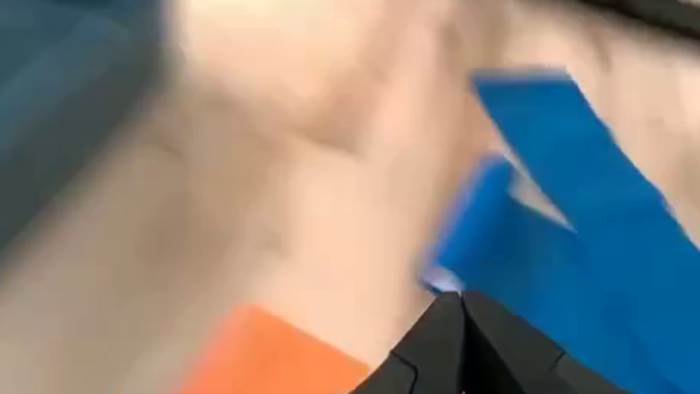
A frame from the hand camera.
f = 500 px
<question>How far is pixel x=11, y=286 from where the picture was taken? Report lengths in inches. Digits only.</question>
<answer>11</answer>
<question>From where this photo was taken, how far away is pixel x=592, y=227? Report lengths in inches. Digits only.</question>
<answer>13</answer>
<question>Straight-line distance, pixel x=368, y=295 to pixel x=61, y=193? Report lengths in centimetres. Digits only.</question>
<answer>18</answer>
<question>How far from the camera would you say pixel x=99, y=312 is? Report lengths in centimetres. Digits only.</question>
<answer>26</answer>
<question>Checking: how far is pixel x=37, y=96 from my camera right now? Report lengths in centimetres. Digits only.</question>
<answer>25</answer>
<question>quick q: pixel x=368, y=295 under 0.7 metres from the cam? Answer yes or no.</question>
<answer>Yes</answer>
